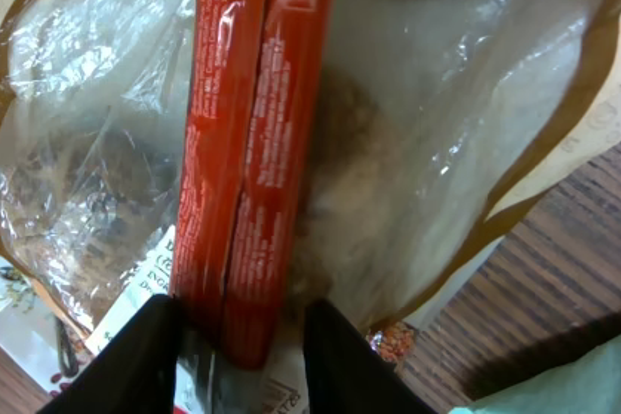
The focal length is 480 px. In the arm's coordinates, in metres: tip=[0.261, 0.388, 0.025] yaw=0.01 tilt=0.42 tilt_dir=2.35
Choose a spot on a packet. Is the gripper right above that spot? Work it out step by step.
Packet: pixel (515, 42)
Spot straight below the gripper: (245, 321)
Offset right in the picture ≈ 0.046 m
Offset up in the picture ≈ 0.055 m
Picture right, in the arm's axes = (cos(yaw), sin(yaw)) = (cos(0.01), sin(0.01)) = (1.000, 0.010)
Picture up, in the arm's axes = (-sin(yaw), cos(yaw)) = (-0.010, 1.000)
Move = offset right · picture right + offset up · picture up = 0.046 · (1.000, 0.010) + 0.055 · (-0.010, 1.000) = (0.045, 0.055) m
Goal = tip + move = (0.261, 0.388) + (0.045, 0.055) = (0.306, 0.443) m
Distance to move = √(0.045² + 0.055²) = 0.071 m
Lined up (within 0.02 m)? 0.071 ≥ 0.02, so no
